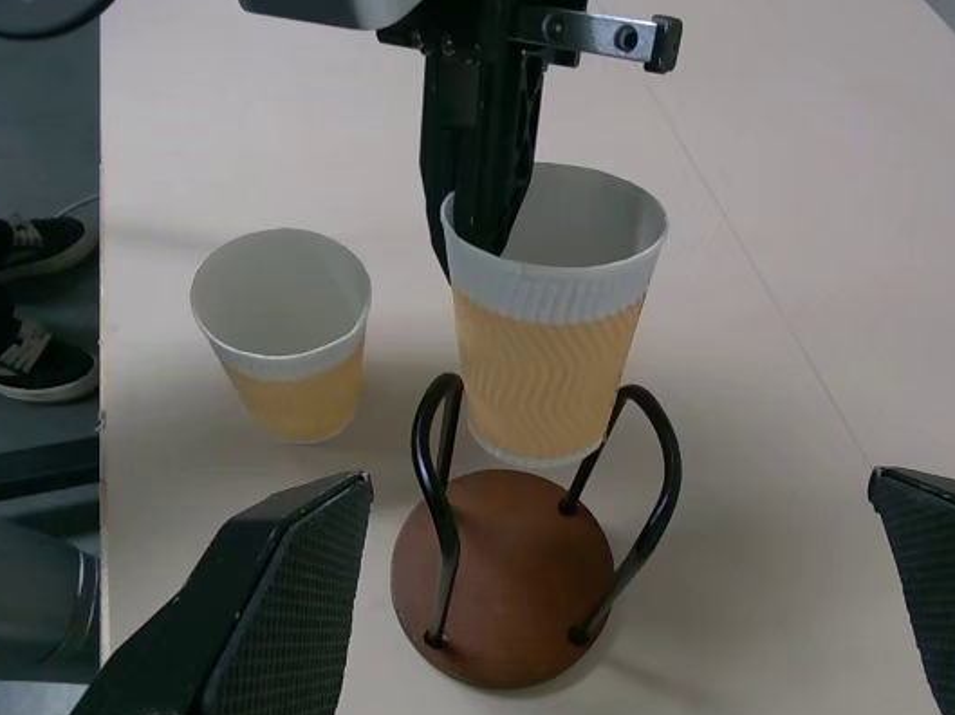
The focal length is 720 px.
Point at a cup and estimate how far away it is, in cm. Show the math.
Position in the image: (280, 300)
Opposite edges: (281, 230), (281, 437)
Apparent size = 437 − 230 = 207 px
Physical size ≈ 10.1 cm
Distance = focal length × physical size ÷ apparent size = 720 × 10.1 ÷ 207 = 35.1 cm
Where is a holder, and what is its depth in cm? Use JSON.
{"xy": [506, 625], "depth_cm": 32.0}
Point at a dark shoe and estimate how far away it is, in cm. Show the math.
Position in the image: (40, 369)
Opposite edges: (24, 400), (58, 342)
Apparent size = √((58 − 24)² + (400 − 342)²) = 67 px
Physical size ≈ 10.1 cm
Distance = focal length × physical size ÷ apparent size = 720 × 10.1 ÷ 67 = 108.5 cm
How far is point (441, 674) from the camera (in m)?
0.311
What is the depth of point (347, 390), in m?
0.343
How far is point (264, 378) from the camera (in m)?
0.307
